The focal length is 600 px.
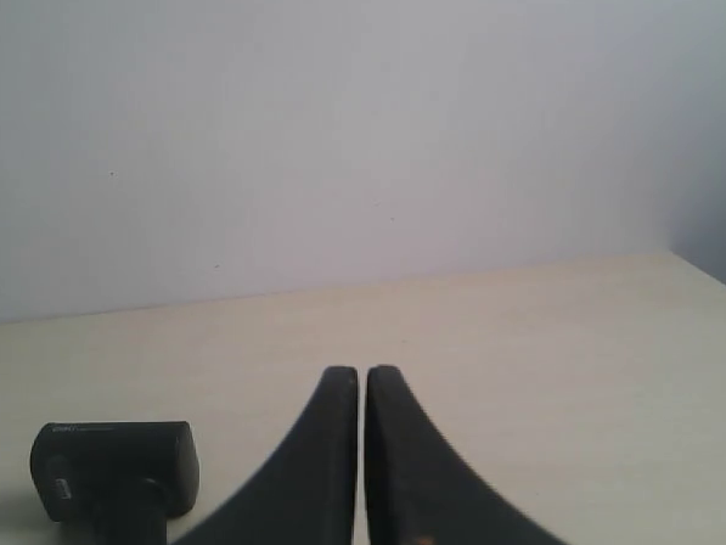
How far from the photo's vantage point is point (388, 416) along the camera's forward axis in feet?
0.314

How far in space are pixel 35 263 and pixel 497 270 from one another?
503mm

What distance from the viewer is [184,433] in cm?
38.2

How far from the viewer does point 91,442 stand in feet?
1.232

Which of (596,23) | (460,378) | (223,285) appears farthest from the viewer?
(223,285)

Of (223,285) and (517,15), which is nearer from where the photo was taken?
(517,15)

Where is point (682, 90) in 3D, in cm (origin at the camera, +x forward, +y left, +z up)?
(63.5, -34.0, 19.3)

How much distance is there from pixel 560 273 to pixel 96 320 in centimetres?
51.3

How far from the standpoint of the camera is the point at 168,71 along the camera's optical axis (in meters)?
0.561

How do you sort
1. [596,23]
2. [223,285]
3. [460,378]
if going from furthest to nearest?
[223,285] → [596,23] → [460,378]

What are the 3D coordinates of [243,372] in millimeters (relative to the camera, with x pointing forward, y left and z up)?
(541, 106, -89)

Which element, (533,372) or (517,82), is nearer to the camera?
(533,372)

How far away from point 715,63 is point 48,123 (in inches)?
26.66

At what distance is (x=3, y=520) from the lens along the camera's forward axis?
1.325ft

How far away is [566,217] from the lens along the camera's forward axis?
2.263ft

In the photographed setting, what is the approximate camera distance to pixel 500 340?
1.844 feet

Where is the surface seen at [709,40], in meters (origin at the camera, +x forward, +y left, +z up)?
(0.613, -0.356, 0.239)

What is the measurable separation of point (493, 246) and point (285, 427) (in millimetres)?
343

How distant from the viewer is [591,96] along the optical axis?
2.052 ft

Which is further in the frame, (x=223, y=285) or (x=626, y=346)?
(x=223, y=285)

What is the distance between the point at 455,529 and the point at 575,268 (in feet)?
2.187

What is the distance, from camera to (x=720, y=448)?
1.381ft

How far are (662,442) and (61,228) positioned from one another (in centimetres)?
57.6
